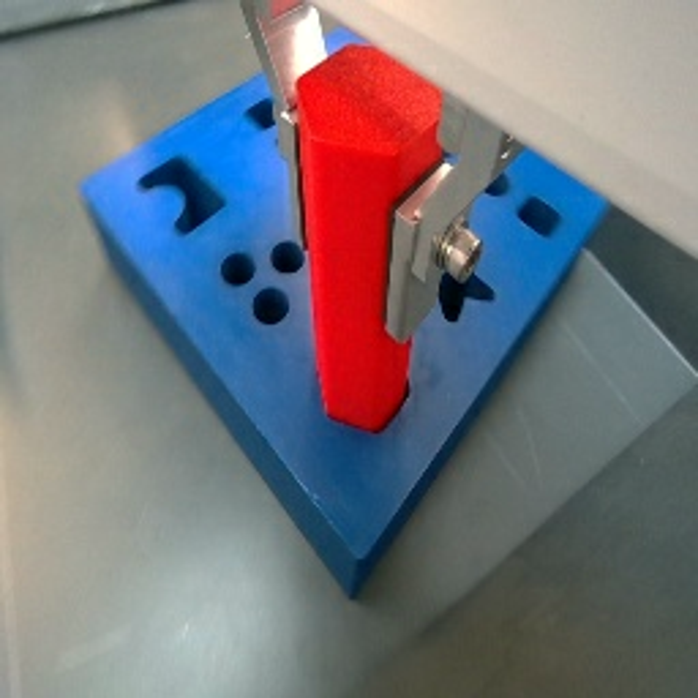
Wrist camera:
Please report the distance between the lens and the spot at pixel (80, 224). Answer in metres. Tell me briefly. From the viewpoint of this photo, the spot at pixel (80, 224) is 0.304 m away.
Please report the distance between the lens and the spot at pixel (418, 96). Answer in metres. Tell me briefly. From the viewpoint of this photo, the spot at pixel (418, 96) is 0.116 m away.
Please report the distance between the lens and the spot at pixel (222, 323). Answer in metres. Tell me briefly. From the viewpoint of this photo, the spot at pixel (222, 323) is 0.208 m away.
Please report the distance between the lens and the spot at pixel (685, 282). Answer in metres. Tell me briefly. From the viewpoint of this photo, the spot at pixel (685, 282) is 0.265 m away.
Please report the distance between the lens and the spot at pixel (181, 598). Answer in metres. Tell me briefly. From the viewpoint of this photo, the spot at pixel (181, 598) is 0.198 m away.
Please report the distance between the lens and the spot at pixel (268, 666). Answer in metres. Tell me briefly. From the viewpoint of this photo, the spot at pixel (268, 666) is 0.187 m away.
